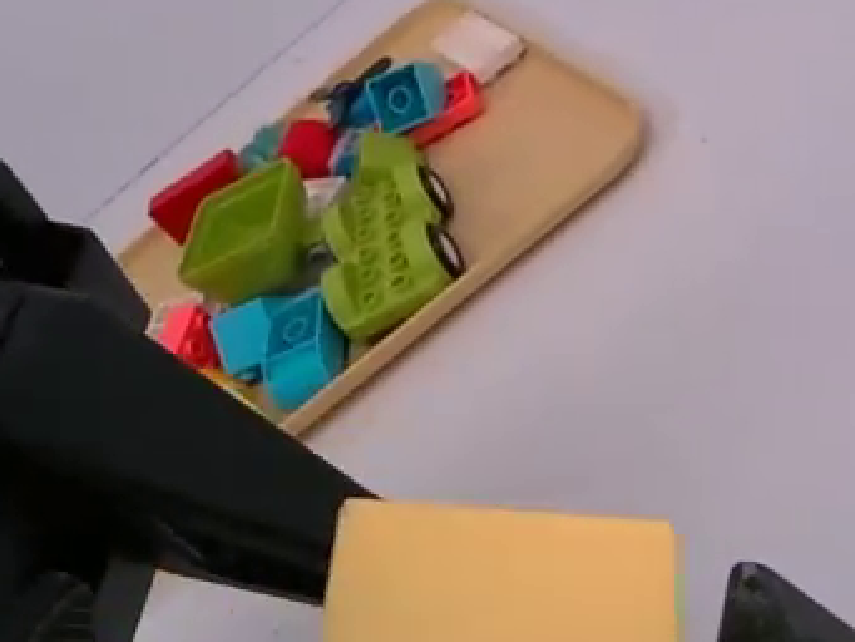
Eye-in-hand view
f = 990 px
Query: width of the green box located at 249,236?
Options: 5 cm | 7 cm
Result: 7 cm
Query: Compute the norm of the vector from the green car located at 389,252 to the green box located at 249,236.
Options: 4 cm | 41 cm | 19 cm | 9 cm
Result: 9 cm
